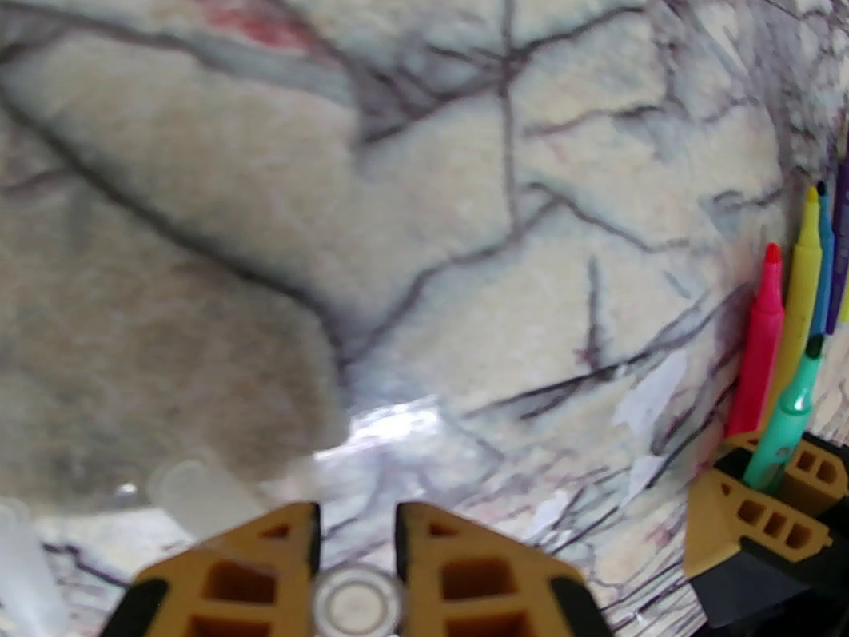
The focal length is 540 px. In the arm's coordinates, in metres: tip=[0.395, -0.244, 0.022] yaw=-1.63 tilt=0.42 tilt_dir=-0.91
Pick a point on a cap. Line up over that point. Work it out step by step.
Cap: at (359, 603)
Spot straight below the gripper: (308, 469)
Gap right in the picture: about -0.005 m (measured in the arm's xy plane; from this camera angle, the point appears right of the landing spot)
Gap up in the picture: about 0.005 m (measured in the arm's xy plane; from this camera angle, the point appears below the landing spot)
Picture right, in the arm's axes = (cos(yaw), sin(yaw)) = (cos(-1.63), sin(-1.63)) = (-0.059, -0.998)
Picture up, in the arm's axes = (-sin(yaw), cos(yaw)) = (0.998, -0.059)
Move = gap right * picture right + gap up * picture up = -0.005 * (-0.059, -0.998) + 0.005 * (0.998, -0.059) = (0.005, 0.005) m
Target = tip + move = (0.395, -0.244) + (0.005, 0.005) = (0.400, -0.239) m
Distance to move = sqrt(0.005^2 + 0.005^2) = 0.007 m
Lined up to begin with (within 0.02 m)? 0.007 < 0.02, so yes
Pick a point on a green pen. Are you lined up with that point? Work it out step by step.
Green pen: at (792, 410)
Spot straight below the gripper: (308, 469)
Gap right in the picture: about 0.138 m
Gap up in the picture: about -0.004 m
Picture right, in the arm's axes = (cos(yaw), sin(yaw)) = (cos(-1.63), sin(-1.63)) = (-0.059, -0.998)
Picture up, in the arm's axes = (-sin(yaw), cos(yaw)) = (0.998, -0.059)
Move = gap right * picture right + gap up * picture up = 0.138 * (-0.059, -0.998) + (-0.004) * (0.998, -0.059) = (-0.012, -0.137) m
Target = tip + move = (0.395, -0.244) + (-0.012, -0.137) = (0.383, -0.381) m
Distance to move = sqrt((-0.012)^2 + (-0.137)^2) = 0.138 m
Lined up (within 0.02 m)? 0.138 >= 0.02, so no
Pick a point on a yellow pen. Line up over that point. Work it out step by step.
Yellow pen: at (807, 256)
Spot straight below the gripper: (308, 469)
Gap right in the picture: about 0.211 m
Gap up in the picture: about 0.034 m
Picture right, in the arm's axes = (cos(yaw), sin(yaw)) = (cos(-1.63), sin(-1.63)) = (-0.059, -0.998)
Picture up, in the arm's axes = (-sin(yaw), cos(yaw)) = (0.998, -0.059)
Move = gap right * picture right + gap up * picture up = 0.211 * (-0.059, -0.998) + 0.034 * (0.998, -0.059) = (0.021, -0.213) m
Target = tip + move = (0.395, -0.244) + (0.021, -0.213) = (0.416, -0.457) m
Distance to move = sqrt(0.021^2 + (-0.213)^2) = 0.214 m
Lined up to begin with (within 0.02 m)? 0.214 >= 0.02, so no
